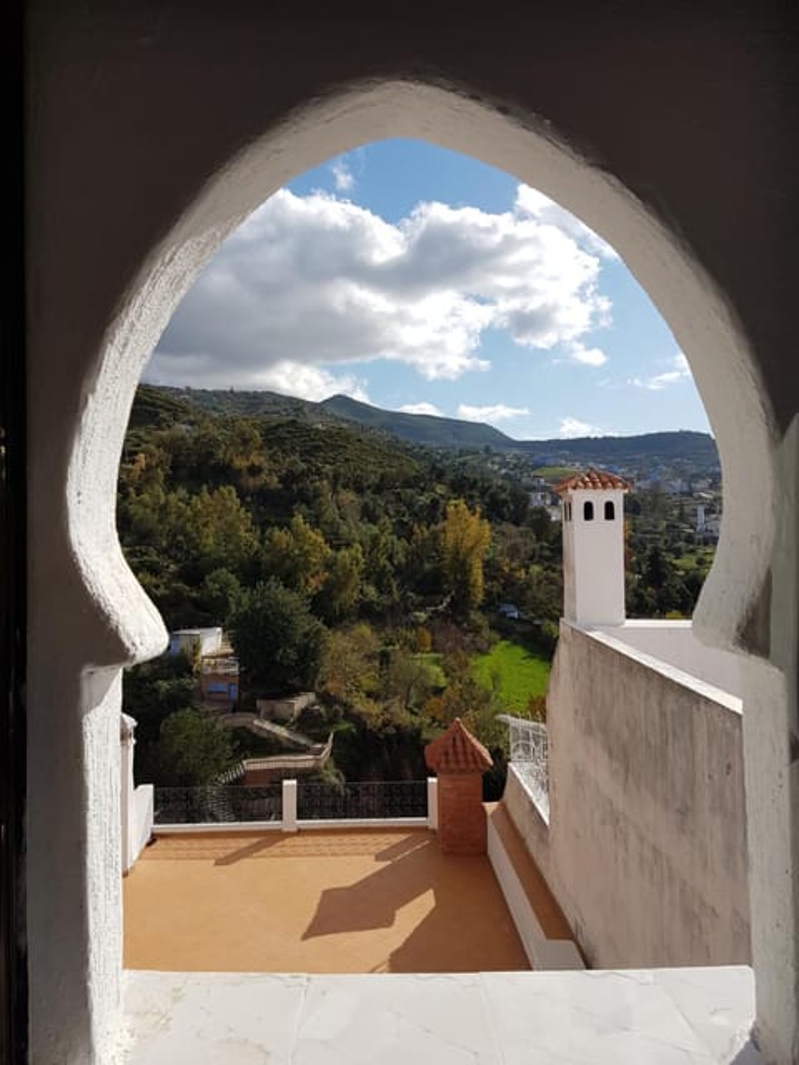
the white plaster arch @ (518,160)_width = 83.5 cm
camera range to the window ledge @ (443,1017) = 110.0 cm
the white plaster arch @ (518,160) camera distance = 109.3 cm
